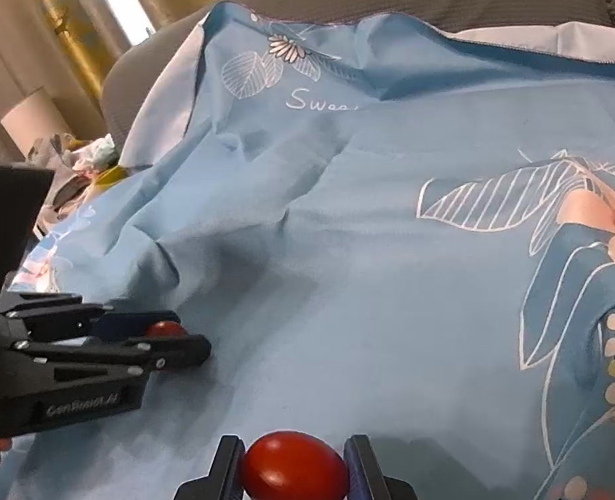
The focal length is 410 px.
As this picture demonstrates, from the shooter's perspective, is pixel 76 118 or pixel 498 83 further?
pixel 76 118

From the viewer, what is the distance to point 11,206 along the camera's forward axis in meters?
0.117

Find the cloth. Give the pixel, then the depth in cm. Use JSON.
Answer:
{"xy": [397, 256], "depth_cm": 22.1}

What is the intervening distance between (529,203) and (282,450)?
178mm

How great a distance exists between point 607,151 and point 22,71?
1.455m

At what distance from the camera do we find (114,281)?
0.925ft

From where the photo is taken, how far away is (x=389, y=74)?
43.5 centimetres

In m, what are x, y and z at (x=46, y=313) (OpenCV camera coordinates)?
(-0.145, 0.028, 0.194)

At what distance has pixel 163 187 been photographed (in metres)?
0.464

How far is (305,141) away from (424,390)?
25.7 centimetres

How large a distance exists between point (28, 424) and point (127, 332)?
11.0cm

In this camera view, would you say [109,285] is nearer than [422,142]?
Yes

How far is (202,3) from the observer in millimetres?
888

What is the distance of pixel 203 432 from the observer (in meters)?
0.186

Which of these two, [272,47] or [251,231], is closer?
[251,231]

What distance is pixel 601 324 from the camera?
0.397ft

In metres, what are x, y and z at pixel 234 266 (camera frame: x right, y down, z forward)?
(-0.049, 0.011, 0.275)

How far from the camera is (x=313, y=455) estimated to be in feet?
0.321
